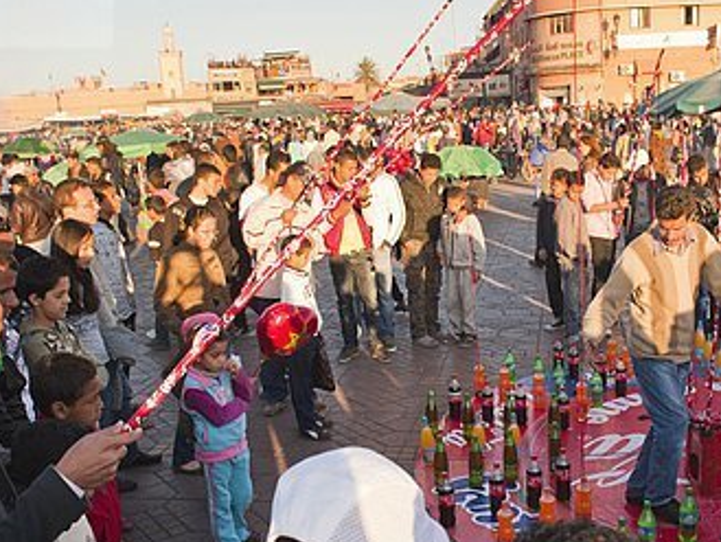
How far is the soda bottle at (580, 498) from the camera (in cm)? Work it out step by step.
Opposite edges: (582, 477), (582, 519)
Real span ≈ 26.3 cm
Apparent span = 519 − 477 = 42 px
Focal length ≈ 900 px
Distance = focal length × real span / apparent span = 900 × 26.3 / 42 = 563.6 cm
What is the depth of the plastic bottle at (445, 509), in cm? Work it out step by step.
Opposite edges: (446, 482), (448, 531)
Real span ≈ 31.1 cm
Apparent span = √((448 − 446)² + (531 − 482)²) = 49 px
Distance = focal length × real span / apparent span = 900 × 31.1 / 49 = 571.2 cm
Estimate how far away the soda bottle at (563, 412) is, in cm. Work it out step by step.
Opposite edges: (559, 389), (568, 431)
Real span ≈ 36.3 cm
Apparent span = √((568 − 559)² + (431 − 389)²) = 43 px
Distance = focal length × real span / apparent span = 900 × 36.3 / 43 = 759.8 cm
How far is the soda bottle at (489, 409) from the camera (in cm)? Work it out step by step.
Opposite edges: (489, 386), (489, 428)
Real span ≈ 35.5 cm
Apparent span = 428 − 386 = 42 px
Distance = focal length × real span / apparent span = 900 × 35.5 / 42 = 760.7 cm
